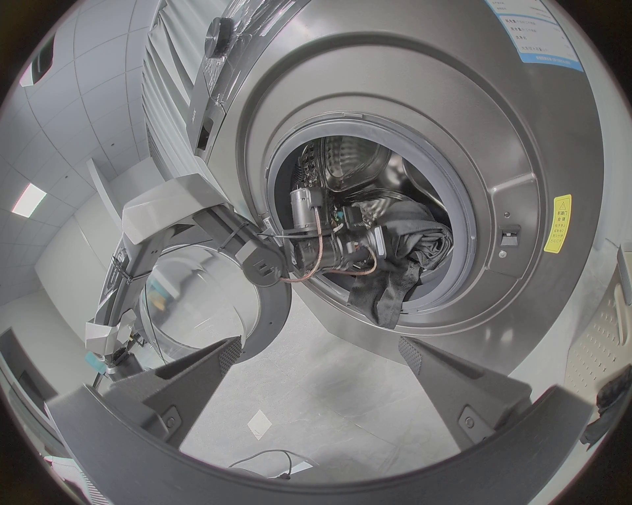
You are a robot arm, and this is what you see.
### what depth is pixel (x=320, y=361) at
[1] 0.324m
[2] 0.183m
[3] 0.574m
3

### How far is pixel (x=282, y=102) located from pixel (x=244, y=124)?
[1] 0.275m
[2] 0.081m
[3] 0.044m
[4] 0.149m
2

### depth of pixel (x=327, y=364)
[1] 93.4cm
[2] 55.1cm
2

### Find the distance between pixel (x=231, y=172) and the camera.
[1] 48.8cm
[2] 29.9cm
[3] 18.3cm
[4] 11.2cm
2

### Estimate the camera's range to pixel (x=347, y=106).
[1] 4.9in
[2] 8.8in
1

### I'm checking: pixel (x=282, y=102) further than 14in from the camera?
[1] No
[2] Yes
1

